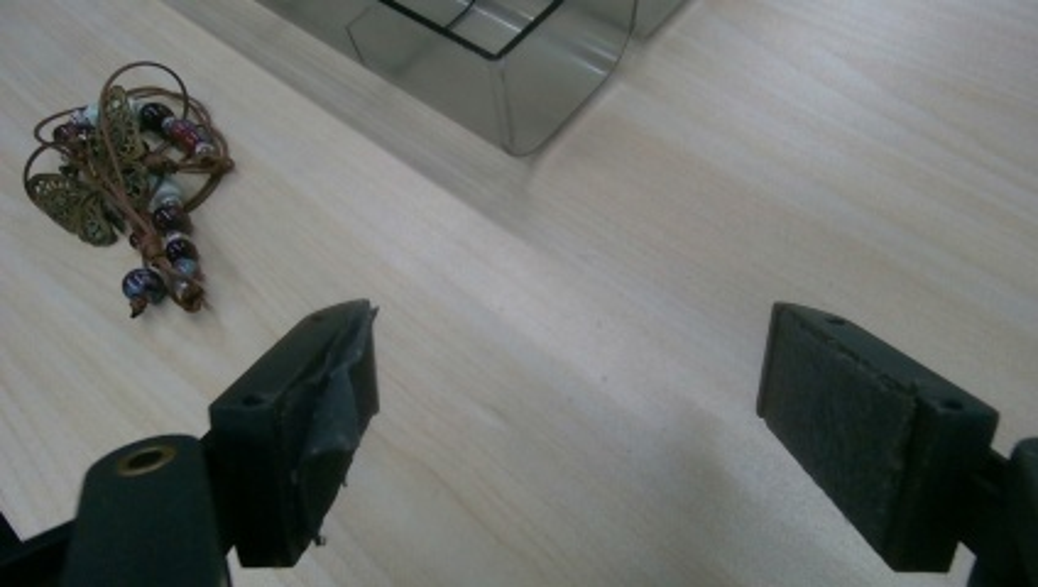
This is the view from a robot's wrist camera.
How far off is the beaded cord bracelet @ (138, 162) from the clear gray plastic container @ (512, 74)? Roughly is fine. roughly 5 inches
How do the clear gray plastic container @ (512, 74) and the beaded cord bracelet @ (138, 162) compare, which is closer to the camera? The clear gray plastic container is closest.
